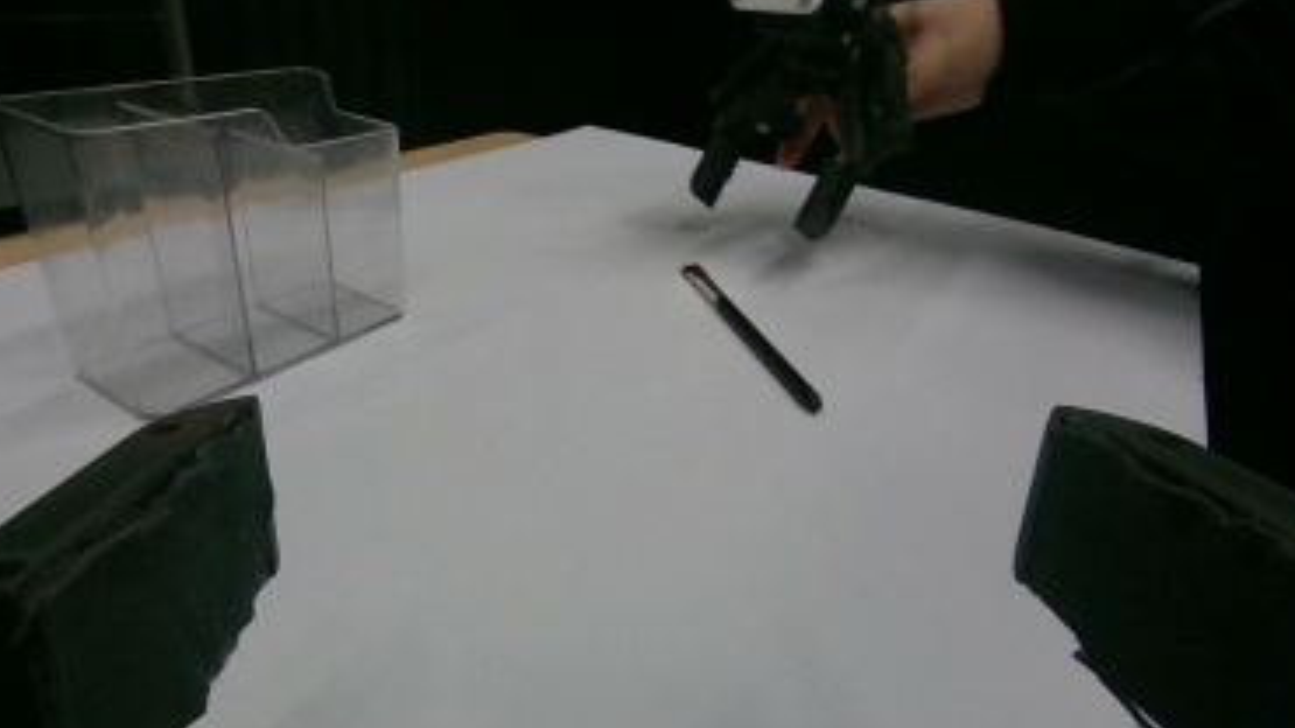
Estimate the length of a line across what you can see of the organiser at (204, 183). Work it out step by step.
Physical size ≈ 13.0 cm
Edge pixels: (43, 259), (395, 225)
Size in pixels = √((395 − 43)² + (259 − 225)²) = 354 px
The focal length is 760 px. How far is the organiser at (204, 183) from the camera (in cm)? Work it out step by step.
Distance = focal length × physical size ÷ size in pixels = 760 × 13.0 ÷ 354 = 27.9 cm
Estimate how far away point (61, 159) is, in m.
0.229
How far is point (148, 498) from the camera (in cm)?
7.1
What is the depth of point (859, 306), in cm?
41.1
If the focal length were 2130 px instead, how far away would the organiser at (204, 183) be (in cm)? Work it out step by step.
Distance = focal length × physical size ÷ size in pixels = 2130 × 13.0 ÷ 354 = 78.2 cm
